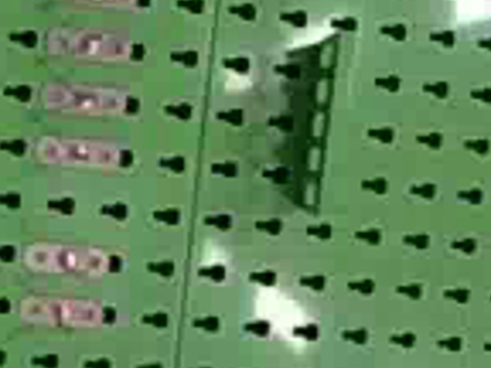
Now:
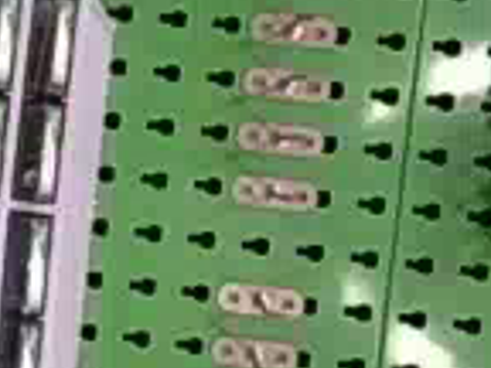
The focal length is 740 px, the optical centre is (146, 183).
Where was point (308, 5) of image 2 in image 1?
out of view
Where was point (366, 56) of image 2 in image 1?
[166, 18]
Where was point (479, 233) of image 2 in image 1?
[272, 189]
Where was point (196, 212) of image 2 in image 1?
[1, 173]
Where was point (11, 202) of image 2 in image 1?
out of view
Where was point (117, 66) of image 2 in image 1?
out of view
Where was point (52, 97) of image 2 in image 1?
out of view
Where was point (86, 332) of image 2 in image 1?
out of view
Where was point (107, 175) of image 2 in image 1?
out of view
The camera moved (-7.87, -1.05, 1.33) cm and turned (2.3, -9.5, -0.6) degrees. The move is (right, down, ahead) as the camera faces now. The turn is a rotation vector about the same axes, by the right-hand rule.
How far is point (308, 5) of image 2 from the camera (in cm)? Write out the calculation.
In image 1: out of view, so can't triangulate
Depth ≈ 80.5 cm
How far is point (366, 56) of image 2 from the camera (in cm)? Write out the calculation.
In image 1: (166, 18)
Lens distortion: small
With the camera's turn undone = (166, 18) rotated by (-2.3, 9.5, 0.6) degrees = (291, 47)
Parallax in x = 291 − 366 = -75 px
Pixels from centre = 291 − 146 = 145 px
Depth = (focal length × move right − pixels from centre × move ahead) ÷ parallax = (740 × (-7.87) − 145 × 1.33) ÷ (-75) = (-5823.8 − 192.85) ÷ (-75) = -6016.65 ÷ (-75) = 80.2 cm
